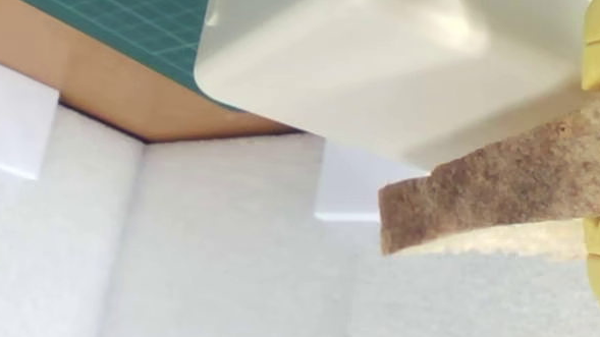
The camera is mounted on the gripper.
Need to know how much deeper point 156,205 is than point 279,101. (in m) 0.273
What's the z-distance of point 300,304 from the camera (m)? 0.446
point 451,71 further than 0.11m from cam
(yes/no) Yes.
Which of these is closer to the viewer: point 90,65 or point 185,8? point 185,8
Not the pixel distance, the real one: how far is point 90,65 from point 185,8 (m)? 0.119
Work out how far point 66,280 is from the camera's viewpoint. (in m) 0.513
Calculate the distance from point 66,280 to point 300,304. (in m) 0.173
